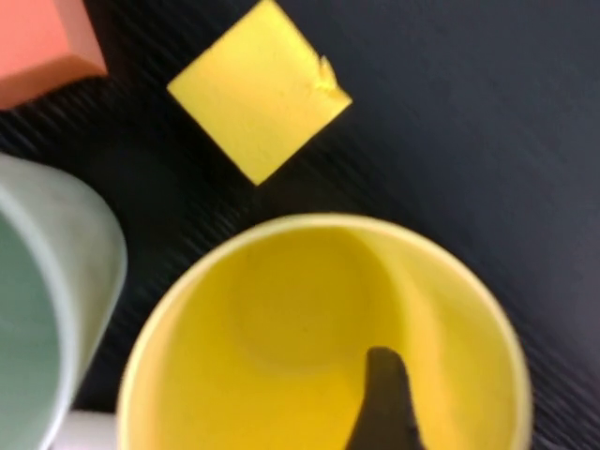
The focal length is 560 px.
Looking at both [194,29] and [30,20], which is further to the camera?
[194,29]

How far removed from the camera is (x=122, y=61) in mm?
184

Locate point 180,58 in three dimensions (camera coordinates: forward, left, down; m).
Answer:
(0.185, 0.036, -0.056)

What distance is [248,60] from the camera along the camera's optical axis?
18.2 centimetres

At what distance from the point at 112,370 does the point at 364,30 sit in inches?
5.75

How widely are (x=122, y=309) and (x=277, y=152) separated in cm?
7.7

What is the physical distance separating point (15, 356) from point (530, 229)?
0.595 ft

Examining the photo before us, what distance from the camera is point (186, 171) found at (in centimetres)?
19.2

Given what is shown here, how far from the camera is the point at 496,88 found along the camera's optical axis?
19.4 centimetres

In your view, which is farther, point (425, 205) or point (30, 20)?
point (425, 205)

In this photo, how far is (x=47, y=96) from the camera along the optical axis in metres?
0.185

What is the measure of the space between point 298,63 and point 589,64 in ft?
0.330

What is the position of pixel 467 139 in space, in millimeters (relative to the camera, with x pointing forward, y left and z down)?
(196, -60, -32)

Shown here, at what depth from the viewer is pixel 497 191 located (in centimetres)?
19.9

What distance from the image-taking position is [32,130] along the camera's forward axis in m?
0.187

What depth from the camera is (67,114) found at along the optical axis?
0.613 feet
